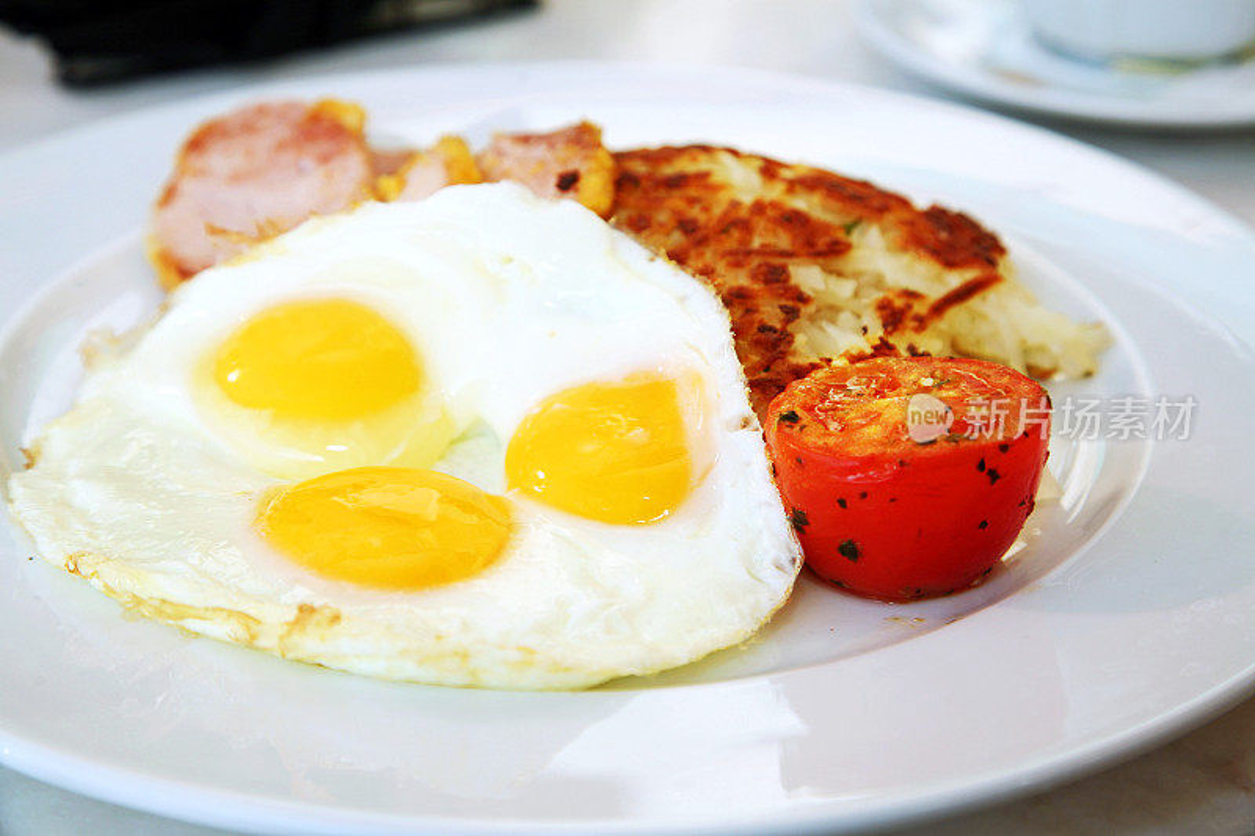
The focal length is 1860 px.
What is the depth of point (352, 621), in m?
0.316
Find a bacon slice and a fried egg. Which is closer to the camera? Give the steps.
Bacon slice: pixel (256, 181), depth ≈ 46.2 cm
Fried egg: pixel (430, 454), depth ≈ 37.4 cm
Comparison: 37.4 < 46.2
Closer: fried egg
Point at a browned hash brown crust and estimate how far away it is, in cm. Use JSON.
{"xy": [785, 237], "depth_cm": 39.6}
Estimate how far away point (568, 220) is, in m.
0.387
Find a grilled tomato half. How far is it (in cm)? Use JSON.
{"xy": [909, 471], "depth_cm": 32.5}
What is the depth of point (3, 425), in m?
0.393
